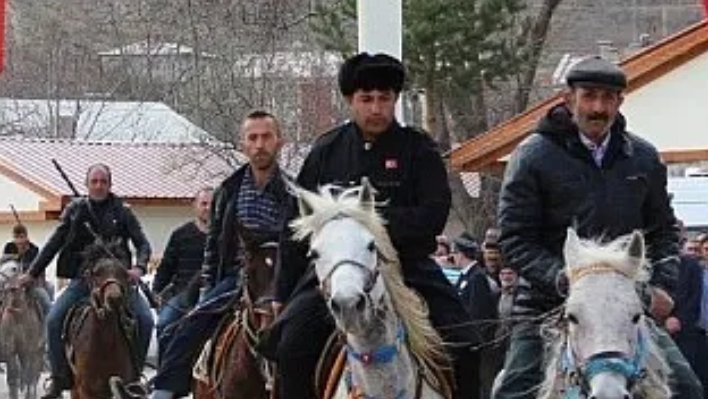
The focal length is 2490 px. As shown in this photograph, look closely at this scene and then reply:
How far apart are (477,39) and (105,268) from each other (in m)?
31.8

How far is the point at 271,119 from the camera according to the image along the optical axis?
14124 mm

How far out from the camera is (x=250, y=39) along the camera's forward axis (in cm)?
6589

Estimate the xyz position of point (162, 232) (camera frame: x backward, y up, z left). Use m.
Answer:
(-75.49, -0.99, 5.77)

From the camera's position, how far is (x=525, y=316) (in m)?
10.1

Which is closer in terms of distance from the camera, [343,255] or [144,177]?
[343,255]

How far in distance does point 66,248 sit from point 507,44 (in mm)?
32382

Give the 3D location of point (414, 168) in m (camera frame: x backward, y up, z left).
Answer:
(-11.85, 0.15, -0.29)

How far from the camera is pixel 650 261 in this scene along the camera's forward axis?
9.67 meters

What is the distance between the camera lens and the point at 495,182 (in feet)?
176

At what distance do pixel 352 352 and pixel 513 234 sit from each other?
1.00m

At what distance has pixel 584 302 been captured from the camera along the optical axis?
8.74 metres

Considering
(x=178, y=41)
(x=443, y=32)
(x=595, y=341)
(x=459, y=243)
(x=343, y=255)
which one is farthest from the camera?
(x=178, y=41)

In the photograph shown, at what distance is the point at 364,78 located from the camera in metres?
11.7

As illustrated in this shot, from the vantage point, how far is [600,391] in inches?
330

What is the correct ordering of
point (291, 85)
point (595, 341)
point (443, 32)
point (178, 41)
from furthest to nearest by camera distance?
point (178, 41) > point (291, 85) > point (443, 32) > point (595, 341)

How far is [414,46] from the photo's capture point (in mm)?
51935

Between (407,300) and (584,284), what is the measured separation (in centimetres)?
215

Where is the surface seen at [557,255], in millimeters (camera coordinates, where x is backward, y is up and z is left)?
(-10118, -226, -825)

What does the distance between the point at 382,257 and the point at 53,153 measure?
215 ft

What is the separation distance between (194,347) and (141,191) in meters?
58.8

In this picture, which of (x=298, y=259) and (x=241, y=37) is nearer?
(x=298, y=259)

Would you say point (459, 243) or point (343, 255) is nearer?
point (343, 255)
